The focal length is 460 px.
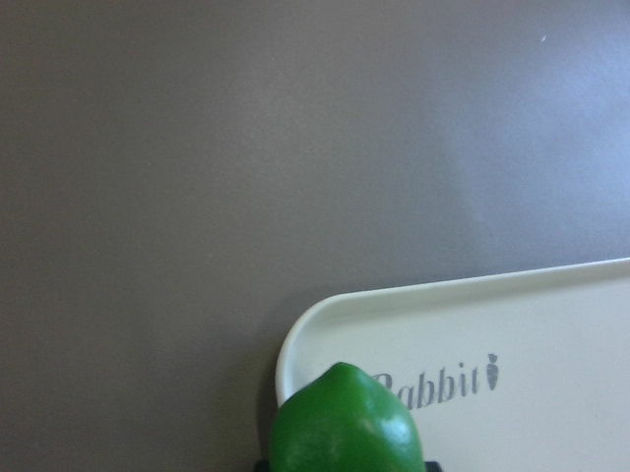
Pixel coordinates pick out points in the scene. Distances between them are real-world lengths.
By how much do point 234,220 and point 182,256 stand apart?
0.093ft

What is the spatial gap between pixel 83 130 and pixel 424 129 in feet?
0.586

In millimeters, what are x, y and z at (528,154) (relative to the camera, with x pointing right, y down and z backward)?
(136, -54, -293)

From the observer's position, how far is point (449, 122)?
0.277 m

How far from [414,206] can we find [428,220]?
10 millimetres

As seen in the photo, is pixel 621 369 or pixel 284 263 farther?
pixel 621 369

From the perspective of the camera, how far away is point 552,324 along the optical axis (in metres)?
0.250

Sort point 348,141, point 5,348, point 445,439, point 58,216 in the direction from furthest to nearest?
point 348,141 → point 445,439 → point 58,216 → point 5,348

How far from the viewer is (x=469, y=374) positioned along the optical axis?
220mm

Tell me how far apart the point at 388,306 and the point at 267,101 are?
0.119 meters

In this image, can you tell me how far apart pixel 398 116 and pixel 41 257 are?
0.192m

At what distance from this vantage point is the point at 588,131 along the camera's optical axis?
326 mm

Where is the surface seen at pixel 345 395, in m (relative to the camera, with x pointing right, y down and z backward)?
(0.009, 0.046, -0.133)

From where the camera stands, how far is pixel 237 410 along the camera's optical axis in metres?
0.179

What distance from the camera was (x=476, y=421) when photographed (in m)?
0.213

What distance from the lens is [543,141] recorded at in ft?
0.995

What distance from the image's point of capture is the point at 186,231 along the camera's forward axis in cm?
19.5

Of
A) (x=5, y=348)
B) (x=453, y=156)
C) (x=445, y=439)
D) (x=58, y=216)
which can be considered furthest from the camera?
(x=453, y=156)

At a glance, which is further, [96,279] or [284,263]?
[284,263]

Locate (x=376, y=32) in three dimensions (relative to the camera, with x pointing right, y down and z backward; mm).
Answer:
(37, -126, -280)

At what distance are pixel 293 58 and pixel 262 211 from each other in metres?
0.095

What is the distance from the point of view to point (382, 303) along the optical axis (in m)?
0.208

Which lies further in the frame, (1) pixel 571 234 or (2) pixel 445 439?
(1) pixel 571 234
